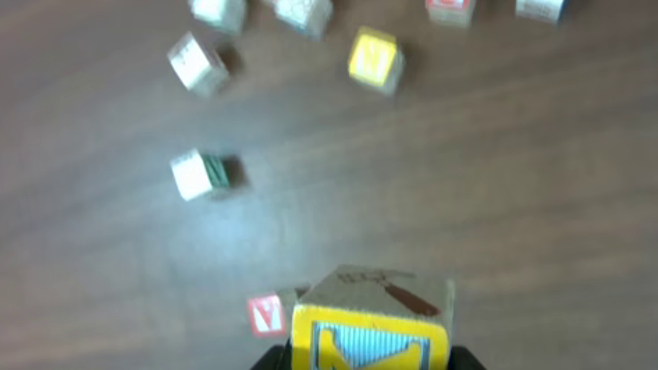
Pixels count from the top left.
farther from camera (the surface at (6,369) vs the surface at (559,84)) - the surface at (6,369)
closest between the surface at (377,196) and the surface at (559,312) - the surface at (559,312)
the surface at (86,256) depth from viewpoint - 472 mm
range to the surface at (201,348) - 418 mm
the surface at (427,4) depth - 321 mm
